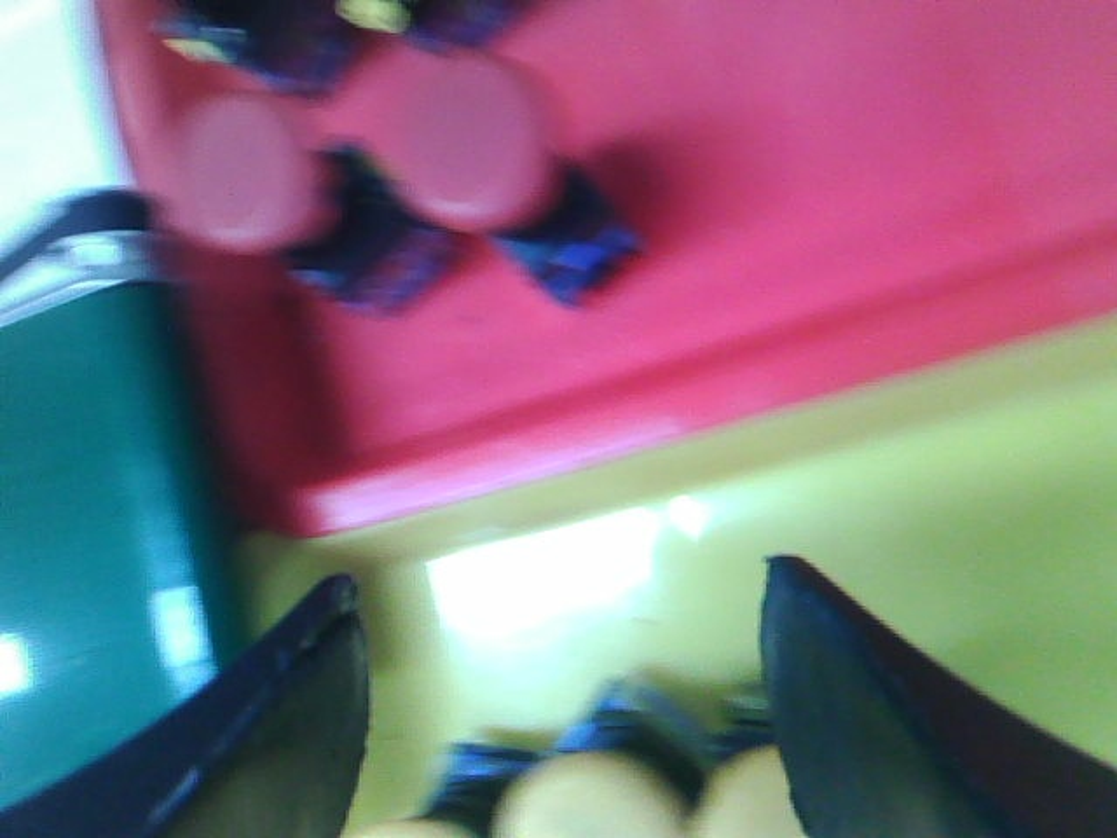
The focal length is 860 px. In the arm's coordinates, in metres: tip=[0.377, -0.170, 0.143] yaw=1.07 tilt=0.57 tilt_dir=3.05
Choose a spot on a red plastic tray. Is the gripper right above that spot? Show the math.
Red plastic tray: at (866, 187)
Spot straight below the gripper: (687, 583)
Offset right in the picture ≈ 0.053 m
Offset up in the picture ≈ 0.104 m
Picture right, in the arm's axes = (cos(yaw), sin(yaw)) = (cos(1.07), sin(1.07)) = (0.480, 0.877)
Picture up, in the arm's axes = (-sin(yaw), cos(yaw)) = (-0.877, 0.480)
Move = offset right · picture right + offset up · picture up = 0.053 · (0.480, 0.877) + 0.104 · (-0.877, 0.480) = (-0.066, 0.096) m
Target = tip + move = (0.377, -0.170) + (-0.066, 0.096) = (0.311, -0.074) m
Distance to move = √((-0.066)² + 0.096²) = 0.116 m
Lined up (within 0.02 m)? 0.116 ≥ 0.02, so no
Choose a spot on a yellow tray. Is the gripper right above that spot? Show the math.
Yellow tray: at (952, 489)
Spot straight below the gripper: (687, 583)
Offset right in the picture ≈ 0.068 m
Offset up in the picture ≈ 0.024 m
Picture right, in the arm's axes = (cos(yaw), sin(yaw)) = (cos(1.07), sin(1.07)) = (0.480, 0.877)
Picture up, in the arm's axes = (-sin(yaw), cos(yaw)) = (-0.877, 0.480)
Move = offset right · picture right + offset up · picture up = 0.068 · (0.480, 0.877) + 0.024 · (-0.877, 0.480) = (0.012, 0.071) m
Target = tip + move = (0.377, -0.170) + (0.012, 0.071) = (0.389, -0.099) m
Distance to move = √(0.012² + 0.071²) = 0.072 m
Lined up (within 0.02 m)? 0.072 ≥ 0.02, so no
